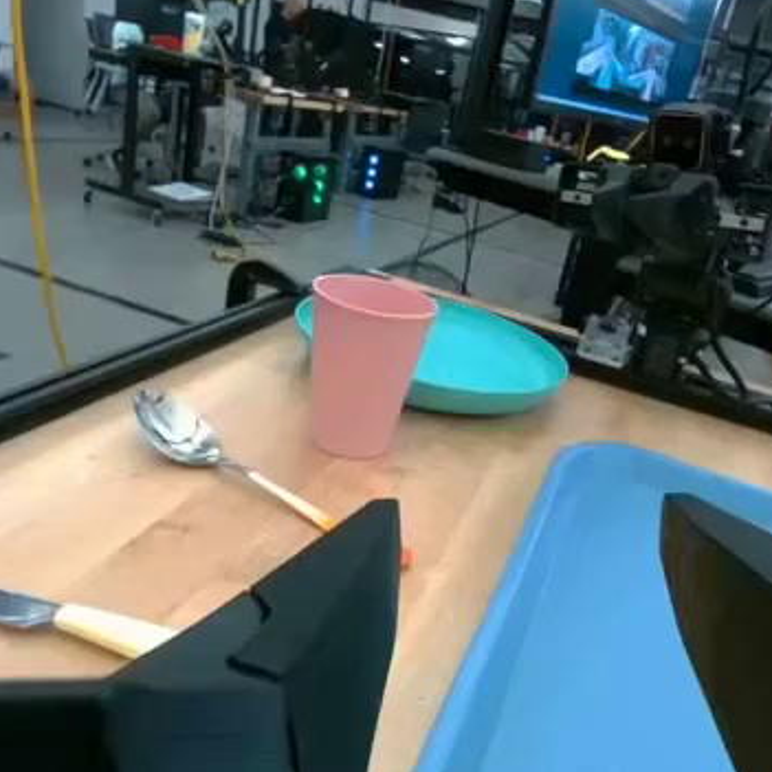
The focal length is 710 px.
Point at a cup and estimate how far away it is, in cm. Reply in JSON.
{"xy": [357, 399], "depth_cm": 46.3}
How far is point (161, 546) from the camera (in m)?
0.351
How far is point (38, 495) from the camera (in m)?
0.357
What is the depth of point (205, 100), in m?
3.750
